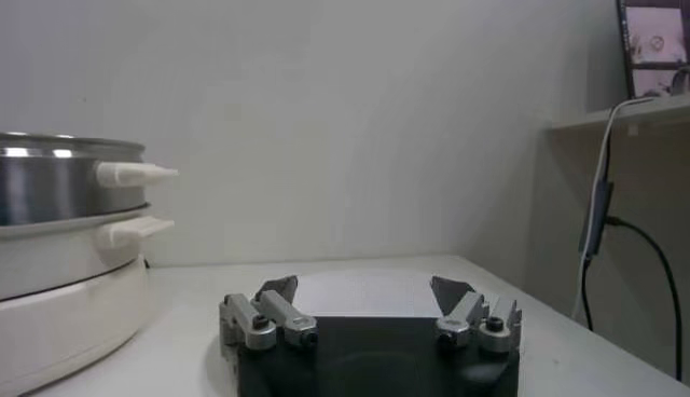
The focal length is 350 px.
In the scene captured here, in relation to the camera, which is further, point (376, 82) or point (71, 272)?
point (376, 82)

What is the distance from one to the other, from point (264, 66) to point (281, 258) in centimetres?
38.5

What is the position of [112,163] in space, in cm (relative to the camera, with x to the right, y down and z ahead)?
(-23.1, -3.6, 34.2)

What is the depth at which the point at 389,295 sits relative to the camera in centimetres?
53.1

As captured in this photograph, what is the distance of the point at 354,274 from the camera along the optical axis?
63.1cm

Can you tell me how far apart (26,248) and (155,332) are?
0.18m

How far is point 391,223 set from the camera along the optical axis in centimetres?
75.1

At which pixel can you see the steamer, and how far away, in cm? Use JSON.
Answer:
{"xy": [64, 183], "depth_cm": 30.7}

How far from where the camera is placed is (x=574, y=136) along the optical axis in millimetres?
782

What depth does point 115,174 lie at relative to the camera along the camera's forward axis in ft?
1.10

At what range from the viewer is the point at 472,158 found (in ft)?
2.49

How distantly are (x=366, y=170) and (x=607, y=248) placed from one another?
2.001 feet

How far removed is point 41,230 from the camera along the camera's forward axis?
0.29 metres

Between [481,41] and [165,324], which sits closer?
[165,324]

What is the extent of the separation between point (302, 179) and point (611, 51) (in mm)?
742

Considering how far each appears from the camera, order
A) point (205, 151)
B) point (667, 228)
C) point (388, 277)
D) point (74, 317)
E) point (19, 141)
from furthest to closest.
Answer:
point (667, 228) → point (205, 151) → point (388, 277) → point (74, 317) → point (19, 141)

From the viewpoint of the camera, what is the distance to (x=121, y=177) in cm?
33.5

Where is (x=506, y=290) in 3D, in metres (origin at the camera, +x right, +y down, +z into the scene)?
(0.241, 0.139, 0.539)
